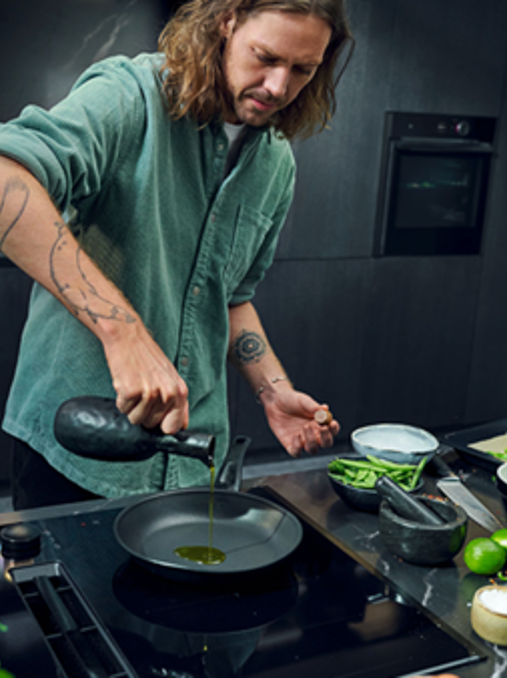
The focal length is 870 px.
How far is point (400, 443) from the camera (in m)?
1.661
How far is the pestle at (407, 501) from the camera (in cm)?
129.8
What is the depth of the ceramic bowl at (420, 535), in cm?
126.9
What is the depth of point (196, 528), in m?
1.312
